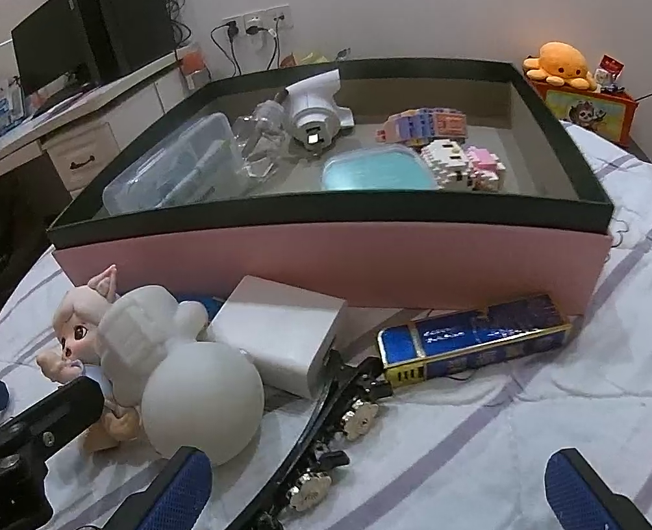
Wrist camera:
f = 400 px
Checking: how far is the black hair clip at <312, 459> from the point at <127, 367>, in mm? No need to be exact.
70
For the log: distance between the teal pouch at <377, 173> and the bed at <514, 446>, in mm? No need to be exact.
135
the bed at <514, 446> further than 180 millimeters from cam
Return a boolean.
False
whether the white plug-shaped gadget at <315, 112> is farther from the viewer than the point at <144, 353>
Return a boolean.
True
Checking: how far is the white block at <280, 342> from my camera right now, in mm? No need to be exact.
147
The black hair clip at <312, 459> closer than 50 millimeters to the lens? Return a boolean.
False
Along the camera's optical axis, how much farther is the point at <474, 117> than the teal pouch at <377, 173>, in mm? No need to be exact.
124
